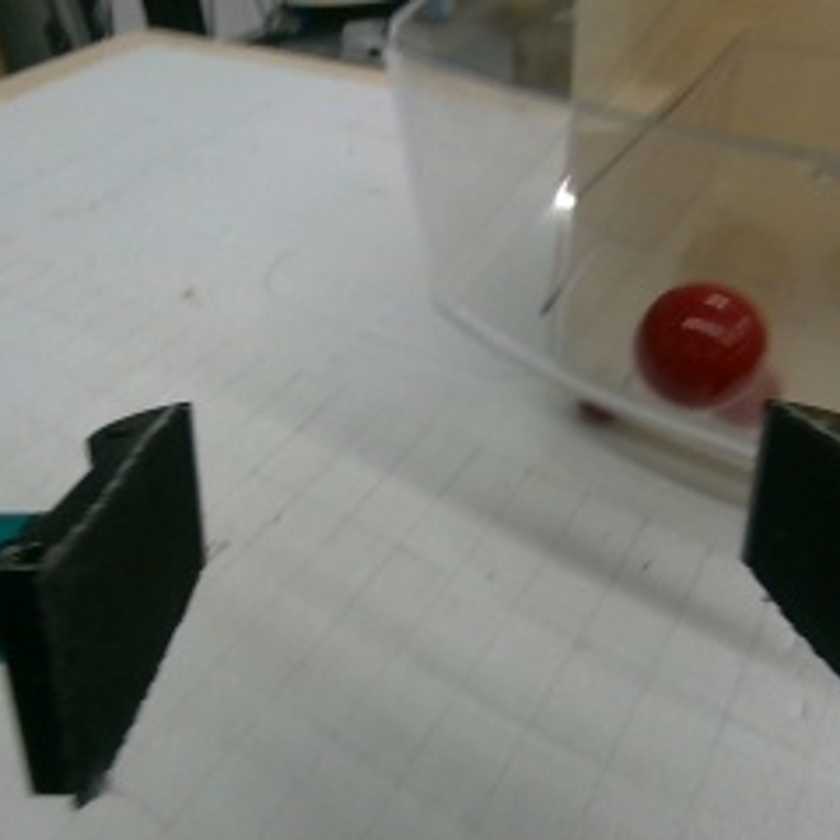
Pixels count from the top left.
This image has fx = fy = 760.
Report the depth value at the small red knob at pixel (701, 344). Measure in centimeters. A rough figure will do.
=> about 19 cm
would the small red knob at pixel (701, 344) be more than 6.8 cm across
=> no
